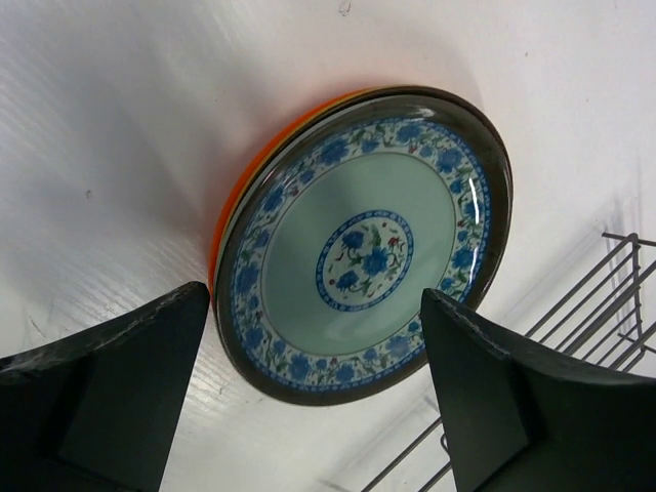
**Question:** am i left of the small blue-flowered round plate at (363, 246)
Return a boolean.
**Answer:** true

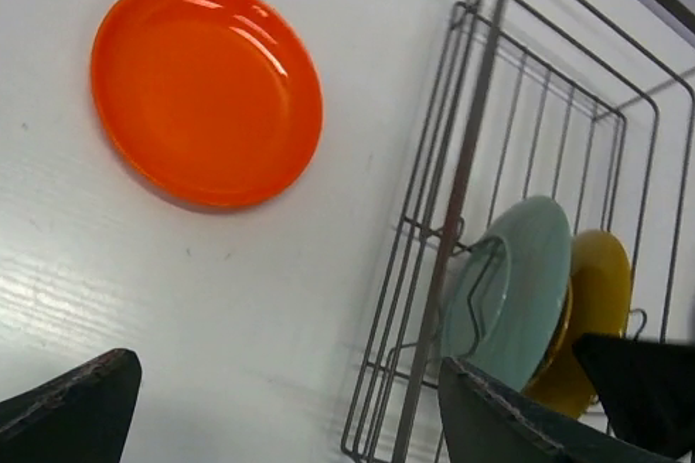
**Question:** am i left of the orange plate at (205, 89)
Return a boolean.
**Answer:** false

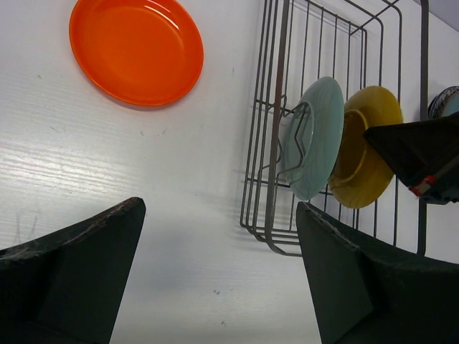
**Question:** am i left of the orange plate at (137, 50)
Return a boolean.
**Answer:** false

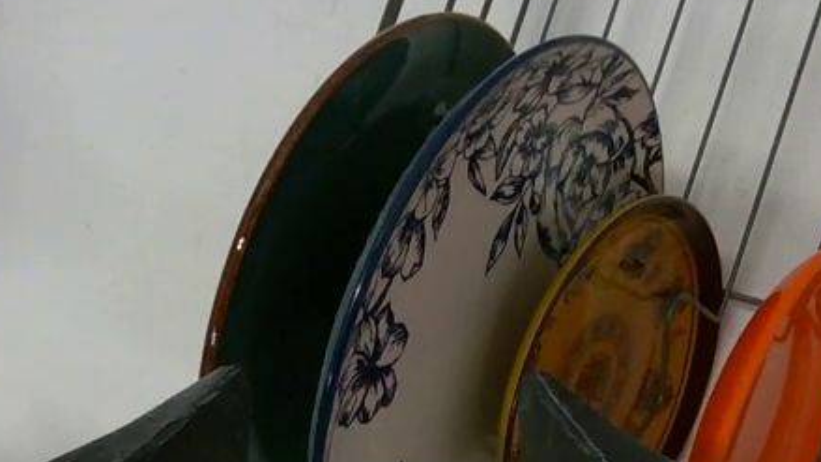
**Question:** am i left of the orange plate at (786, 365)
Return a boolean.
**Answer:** true

